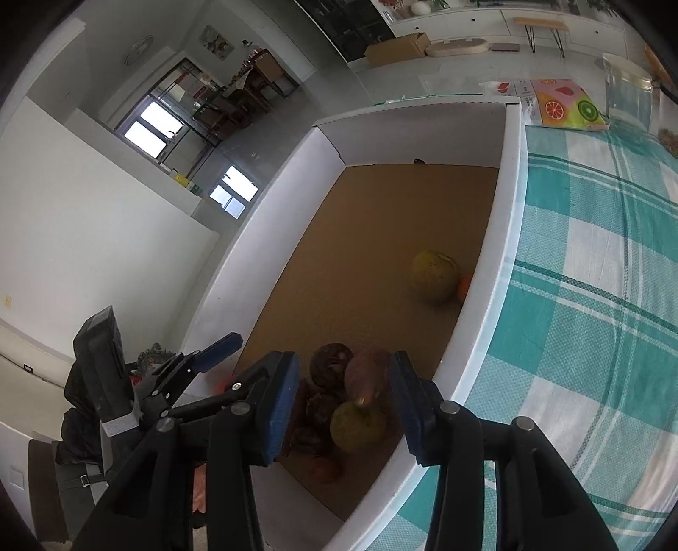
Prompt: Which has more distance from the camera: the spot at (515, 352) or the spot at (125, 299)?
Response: the spot at (125, 299)

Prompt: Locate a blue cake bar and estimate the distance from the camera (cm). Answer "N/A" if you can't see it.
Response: N/A

